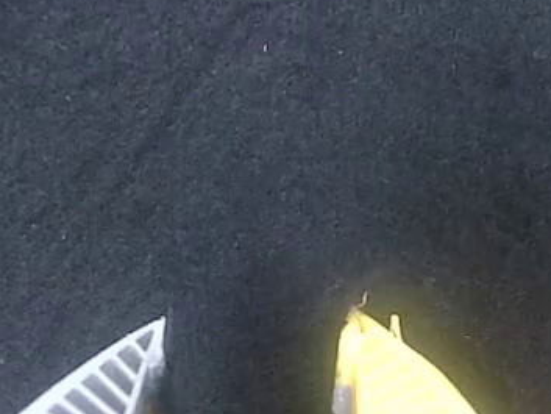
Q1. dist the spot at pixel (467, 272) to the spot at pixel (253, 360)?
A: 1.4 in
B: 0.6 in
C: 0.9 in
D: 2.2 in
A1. D

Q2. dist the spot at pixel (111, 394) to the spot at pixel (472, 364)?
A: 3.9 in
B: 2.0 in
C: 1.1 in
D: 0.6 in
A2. A

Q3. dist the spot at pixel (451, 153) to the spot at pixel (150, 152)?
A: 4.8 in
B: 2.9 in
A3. B

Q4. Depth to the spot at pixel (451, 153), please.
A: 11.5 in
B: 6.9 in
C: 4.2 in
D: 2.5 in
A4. B

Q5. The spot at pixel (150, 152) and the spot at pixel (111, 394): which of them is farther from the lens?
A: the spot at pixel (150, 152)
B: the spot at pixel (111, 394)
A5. A

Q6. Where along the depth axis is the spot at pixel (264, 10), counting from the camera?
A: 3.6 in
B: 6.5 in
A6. B

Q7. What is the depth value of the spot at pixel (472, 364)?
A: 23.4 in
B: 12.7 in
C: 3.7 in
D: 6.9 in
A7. D

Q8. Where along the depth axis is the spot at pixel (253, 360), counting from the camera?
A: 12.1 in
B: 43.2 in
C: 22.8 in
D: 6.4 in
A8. D

